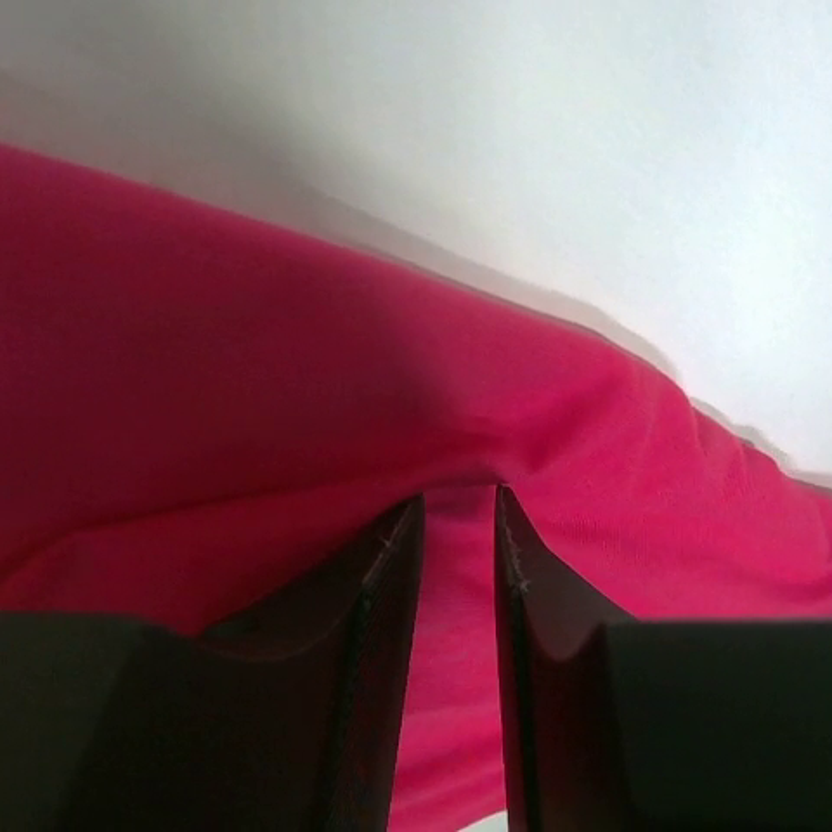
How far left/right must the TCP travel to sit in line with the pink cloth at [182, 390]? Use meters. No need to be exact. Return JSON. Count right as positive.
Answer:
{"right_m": -0.04}
